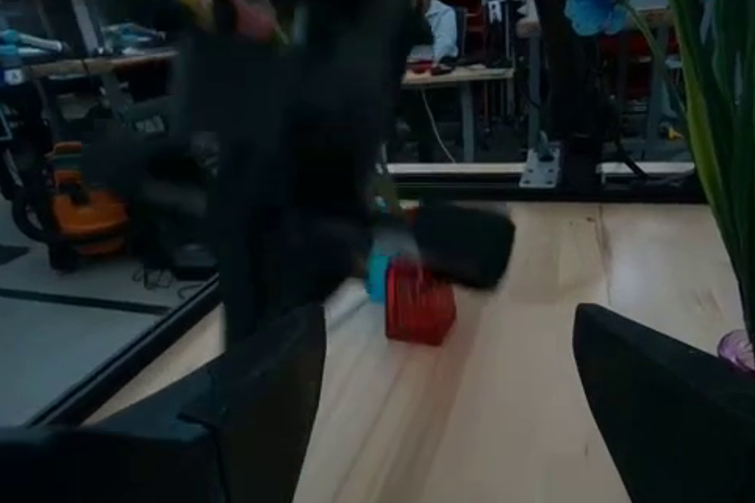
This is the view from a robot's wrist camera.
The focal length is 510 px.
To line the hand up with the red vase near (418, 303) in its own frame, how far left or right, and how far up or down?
left by 0.4 centimetres, down by 13.9 centimetres
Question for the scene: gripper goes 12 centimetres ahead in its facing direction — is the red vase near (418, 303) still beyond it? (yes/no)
yes
